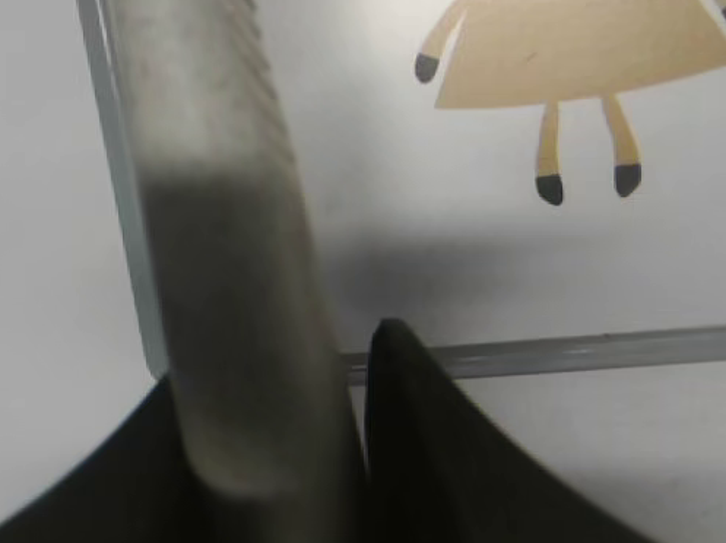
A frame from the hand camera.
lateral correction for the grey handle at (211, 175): Left by 1.0 cm
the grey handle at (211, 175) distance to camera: 7.5 cm
